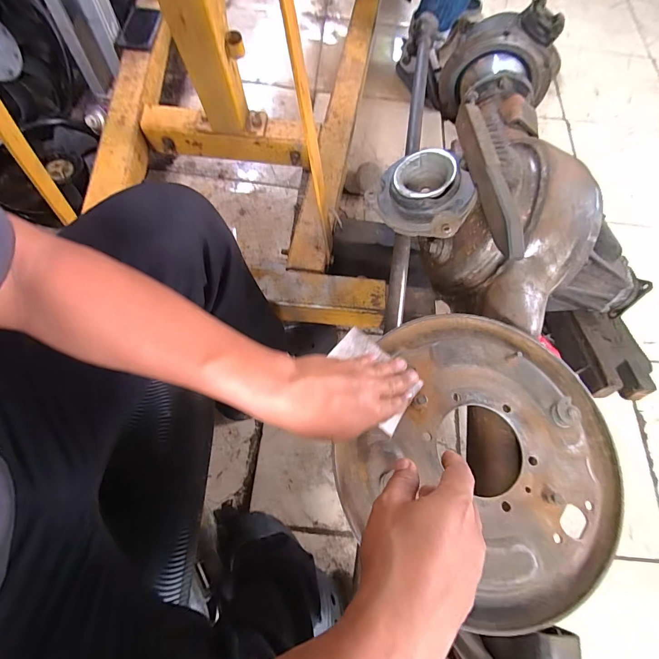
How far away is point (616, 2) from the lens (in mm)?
1211

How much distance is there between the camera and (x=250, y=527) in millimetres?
582

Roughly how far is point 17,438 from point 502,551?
439 millimetres

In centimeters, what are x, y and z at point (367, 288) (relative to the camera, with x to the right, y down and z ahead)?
(7.2, -7.6, 66.2)

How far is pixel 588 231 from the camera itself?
0.436m

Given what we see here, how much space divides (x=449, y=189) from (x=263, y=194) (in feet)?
1.998

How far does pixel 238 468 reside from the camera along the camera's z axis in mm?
680

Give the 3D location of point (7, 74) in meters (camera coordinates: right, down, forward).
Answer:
(-0.709, -0.562, 0.782)

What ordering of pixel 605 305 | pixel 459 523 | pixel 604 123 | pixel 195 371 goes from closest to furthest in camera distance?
pixel 459 523 → pixel 195 371 → pixel 605 305 → pixel 604 123

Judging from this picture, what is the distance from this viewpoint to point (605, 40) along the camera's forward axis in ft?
3.801

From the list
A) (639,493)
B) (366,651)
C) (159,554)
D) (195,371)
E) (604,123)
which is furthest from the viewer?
(604,123)

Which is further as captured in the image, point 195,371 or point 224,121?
point 224,121

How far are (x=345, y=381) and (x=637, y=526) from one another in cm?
75.1

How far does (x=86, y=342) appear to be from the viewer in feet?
0.868

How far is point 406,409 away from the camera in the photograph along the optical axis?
1.246 ft

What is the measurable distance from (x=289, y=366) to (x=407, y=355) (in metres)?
0.165

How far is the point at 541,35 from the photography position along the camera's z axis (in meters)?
0.577

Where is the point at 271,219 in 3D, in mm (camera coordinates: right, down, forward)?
(-146, -277, 897)

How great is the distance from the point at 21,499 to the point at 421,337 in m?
0.403

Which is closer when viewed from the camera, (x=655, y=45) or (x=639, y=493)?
(x=639, y=493)

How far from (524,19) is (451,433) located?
0.660m

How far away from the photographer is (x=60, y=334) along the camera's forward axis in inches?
10.37

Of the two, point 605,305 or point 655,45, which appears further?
point 655,45
